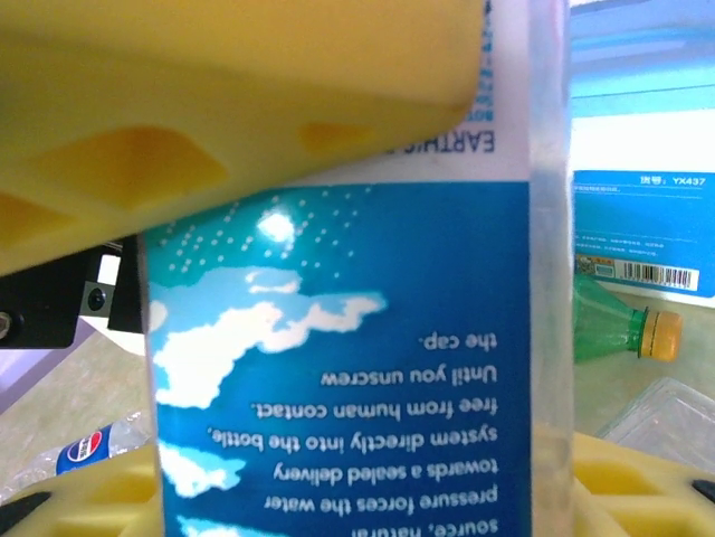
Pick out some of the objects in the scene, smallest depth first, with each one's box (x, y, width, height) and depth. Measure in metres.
- clear plastic container: [144, 0, 429, 537], 0.046 m
- blue and white box: [572, 111, 143, 196], 0.248 m
- clear plastic container: [598, 377, 117, 96], 0.252 m
- green plastic bottle: [573, 274, 110, 88], 0.264 m

